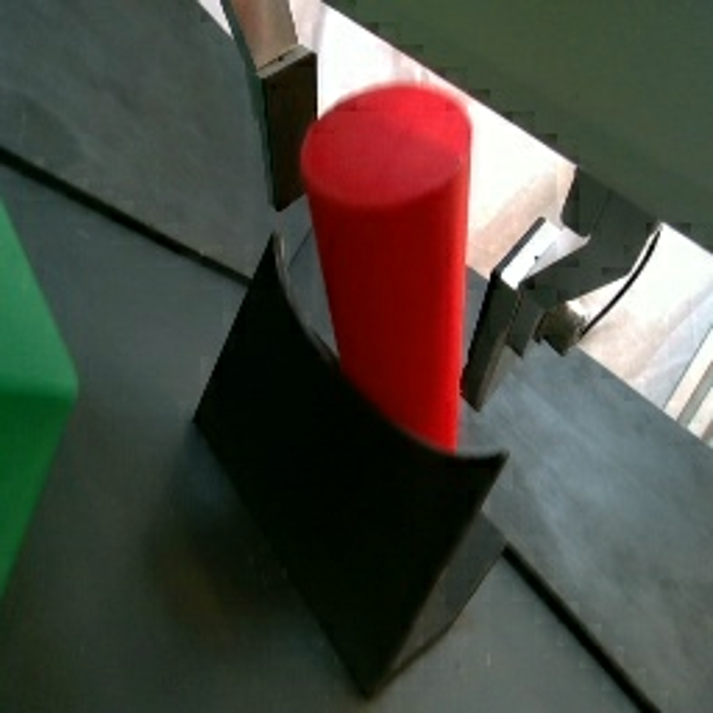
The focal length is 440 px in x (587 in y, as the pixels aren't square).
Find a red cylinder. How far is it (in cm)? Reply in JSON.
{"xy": [385, 171], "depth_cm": 11.7}
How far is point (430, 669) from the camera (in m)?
0.17
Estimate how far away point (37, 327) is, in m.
0.08
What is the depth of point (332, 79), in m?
0.83
